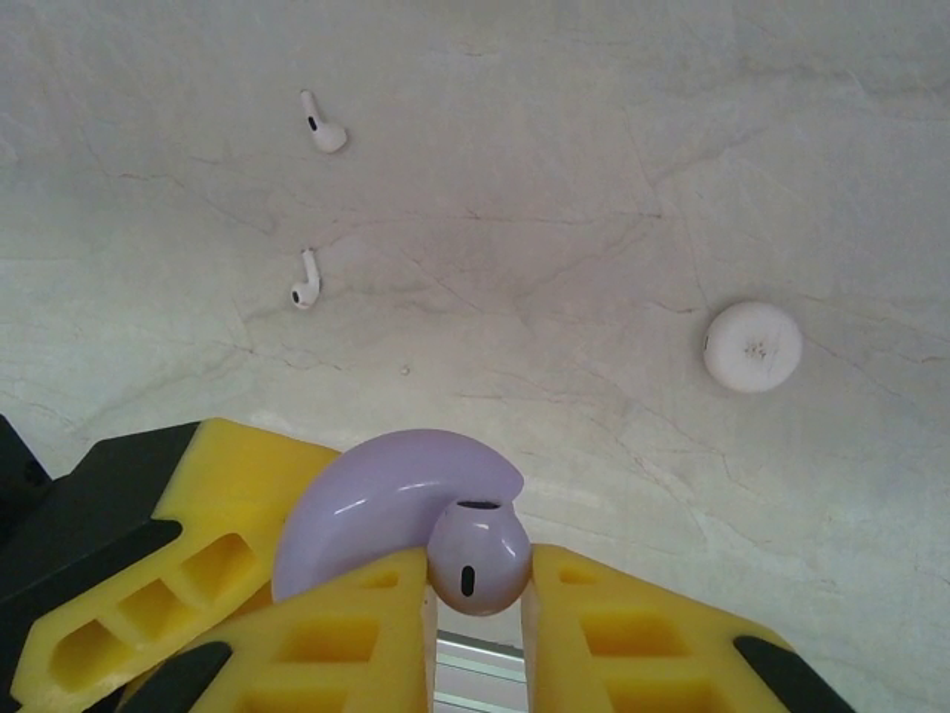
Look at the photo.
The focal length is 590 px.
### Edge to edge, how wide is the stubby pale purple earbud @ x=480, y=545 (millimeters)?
15mm.

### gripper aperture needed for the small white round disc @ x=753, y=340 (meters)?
0.047m.

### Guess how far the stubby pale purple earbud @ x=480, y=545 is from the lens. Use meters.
0.084m.

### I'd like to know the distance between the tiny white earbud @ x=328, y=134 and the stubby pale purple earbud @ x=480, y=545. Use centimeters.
26.3cm.

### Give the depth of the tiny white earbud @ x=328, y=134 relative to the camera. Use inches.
11.6in.

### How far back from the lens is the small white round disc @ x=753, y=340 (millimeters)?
301mm.

